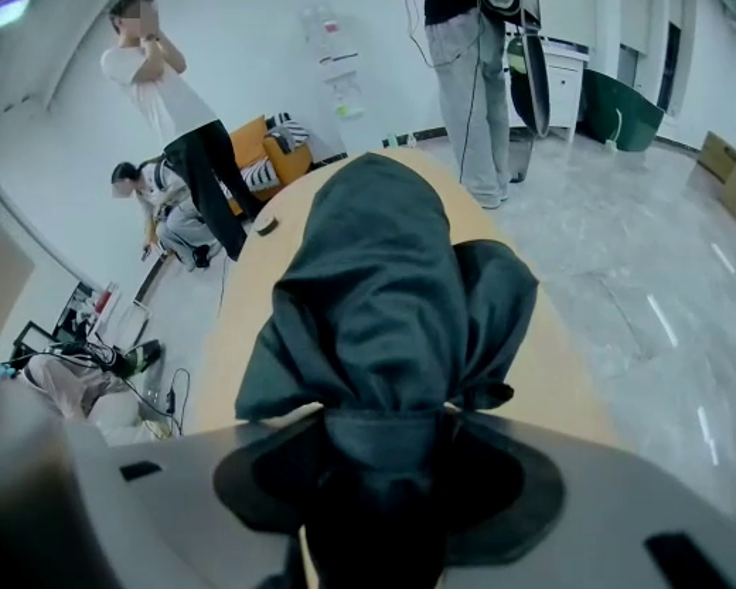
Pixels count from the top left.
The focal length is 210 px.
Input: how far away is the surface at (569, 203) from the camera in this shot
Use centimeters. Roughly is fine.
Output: 78
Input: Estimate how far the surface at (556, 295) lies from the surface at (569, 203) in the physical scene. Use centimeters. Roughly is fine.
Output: 64
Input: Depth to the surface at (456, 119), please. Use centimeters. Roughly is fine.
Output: 70
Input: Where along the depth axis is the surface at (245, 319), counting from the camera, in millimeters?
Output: 334
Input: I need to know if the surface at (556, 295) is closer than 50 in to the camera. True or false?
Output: true
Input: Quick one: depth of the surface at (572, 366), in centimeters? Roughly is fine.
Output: 15
